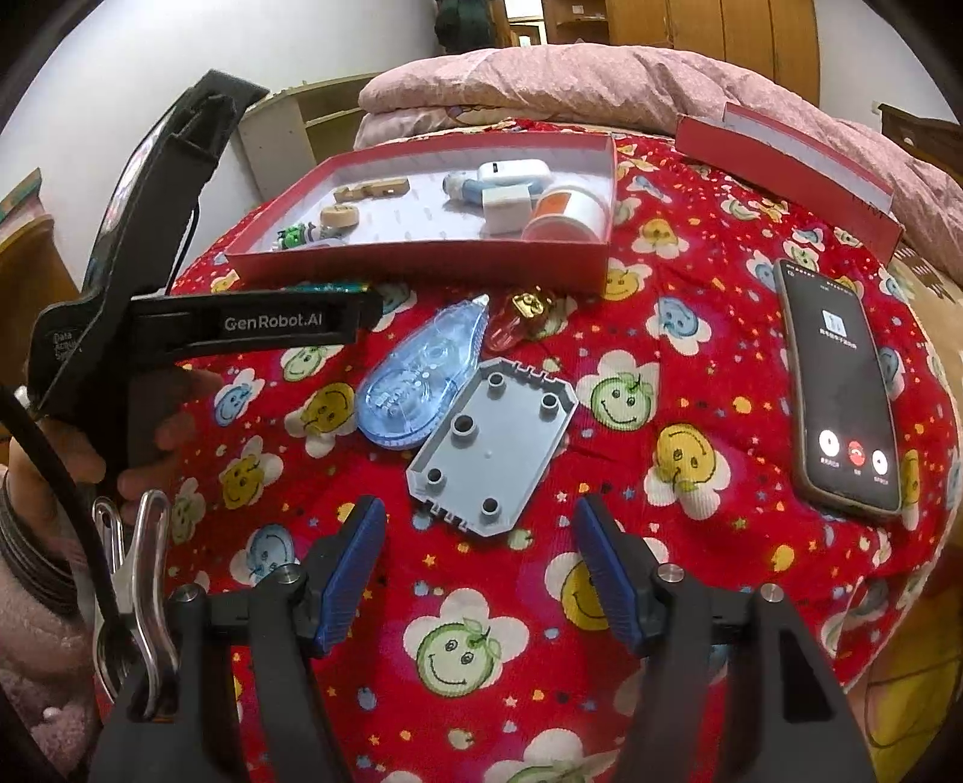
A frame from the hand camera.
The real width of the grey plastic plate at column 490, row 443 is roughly 4.5 centimeters.
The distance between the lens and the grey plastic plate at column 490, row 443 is 14.1 centimeters.
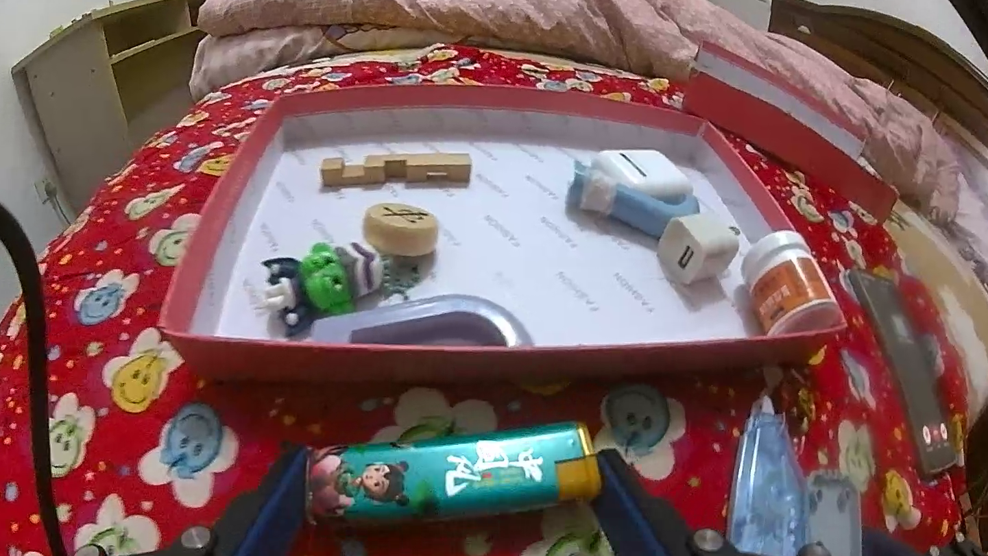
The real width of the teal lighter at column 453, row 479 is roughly 2.2 centimeters.
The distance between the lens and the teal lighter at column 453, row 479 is 10.6 centimeters.
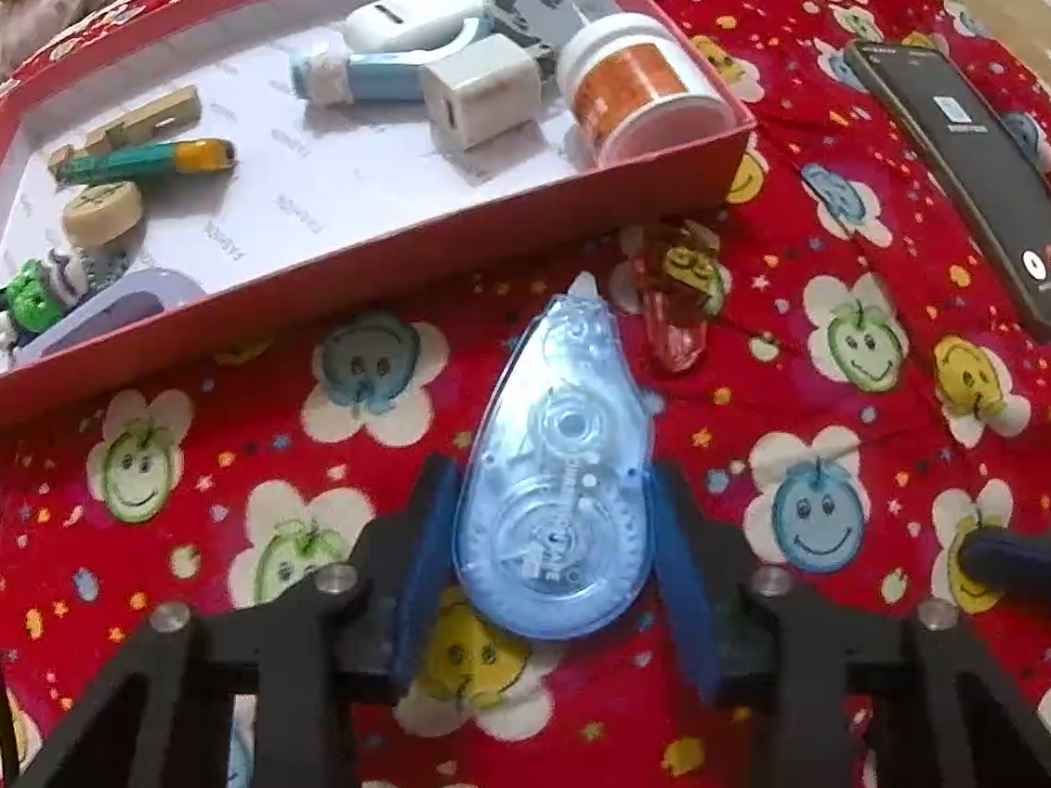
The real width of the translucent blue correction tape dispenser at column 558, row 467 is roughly 3.9 centimeters.
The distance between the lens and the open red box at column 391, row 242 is 12.3 centimeters.
